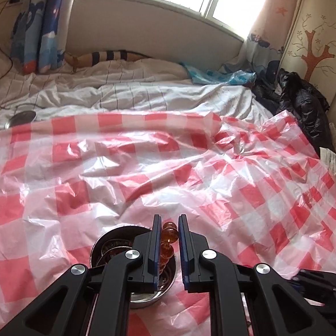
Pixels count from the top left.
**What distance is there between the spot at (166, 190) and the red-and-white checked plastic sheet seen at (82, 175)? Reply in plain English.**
About 15.2 centimetres, straight-line.

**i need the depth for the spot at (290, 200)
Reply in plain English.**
Somewhere near 36.7 centimetres.

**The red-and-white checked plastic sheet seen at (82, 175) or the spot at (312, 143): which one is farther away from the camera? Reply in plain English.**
The spot at (312, 143) is the farther one.

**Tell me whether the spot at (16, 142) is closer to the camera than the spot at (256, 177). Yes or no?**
Yes.

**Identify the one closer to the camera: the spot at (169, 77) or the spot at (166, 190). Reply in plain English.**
It's the spot at (166, 190).

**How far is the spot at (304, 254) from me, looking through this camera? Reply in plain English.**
Its depth is about 24.8 centimetres.

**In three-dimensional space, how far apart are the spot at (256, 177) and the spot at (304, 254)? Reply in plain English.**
Best guess: 21.9 centimetres.

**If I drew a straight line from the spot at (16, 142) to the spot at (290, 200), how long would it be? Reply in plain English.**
66.6 centimetres

